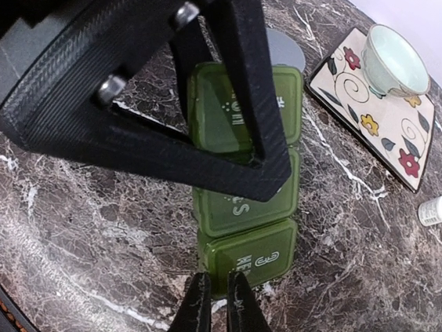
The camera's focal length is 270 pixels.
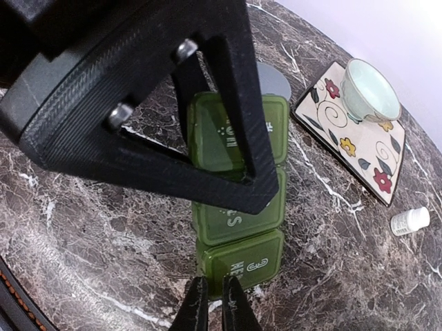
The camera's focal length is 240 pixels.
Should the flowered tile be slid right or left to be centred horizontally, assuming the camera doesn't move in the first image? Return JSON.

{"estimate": "left"}

